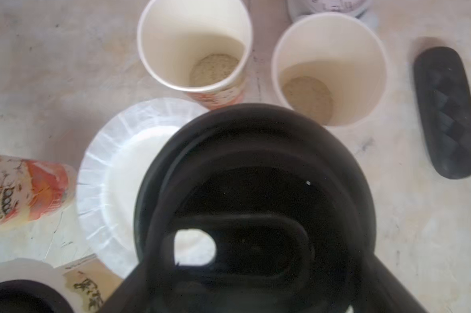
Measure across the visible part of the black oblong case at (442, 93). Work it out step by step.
Physical span: about 16.0 cm
Edges: (433, 47), (459, 178)
Apparent span = sqrt((459 - 433)^2 + (178 - 47)^2) = 134 px
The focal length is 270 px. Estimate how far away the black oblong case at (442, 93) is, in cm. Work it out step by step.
Distance from the camera = focal length * physical span / apparent span = 270 * 16.0 / 134 = 32.2 cm
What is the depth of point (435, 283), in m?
0.338
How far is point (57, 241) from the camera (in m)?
0.348
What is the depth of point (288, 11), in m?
0.394
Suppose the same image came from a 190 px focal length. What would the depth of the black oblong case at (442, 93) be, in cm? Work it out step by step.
Distance from the camera = focal length * physical span / apparent span = 190 * 16.0 / 134 = 22.7 cm
